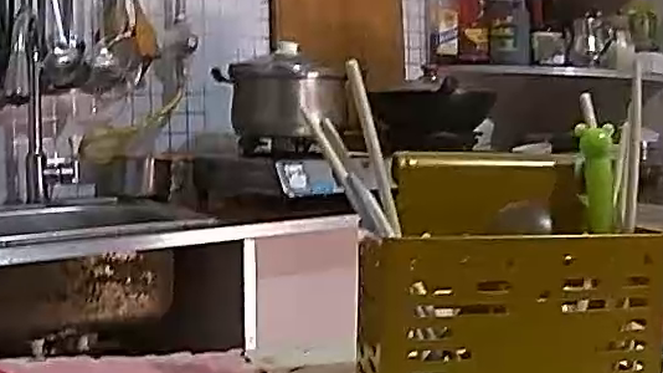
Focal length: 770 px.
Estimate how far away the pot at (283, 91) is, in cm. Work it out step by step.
Real size ~ 24.4 cm
Edge pixels: (231, 115), (343, 73)
Apparent size = sqrt((343 - 231)**2 + (115 - 73)**2) = 120 px
Distance = focal length * real size / apparent size = 770 * 24.4 / 120 = 156.6 cm
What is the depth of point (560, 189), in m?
0.403
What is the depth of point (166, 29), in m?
1.710
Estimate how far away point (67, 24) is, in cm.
156.6
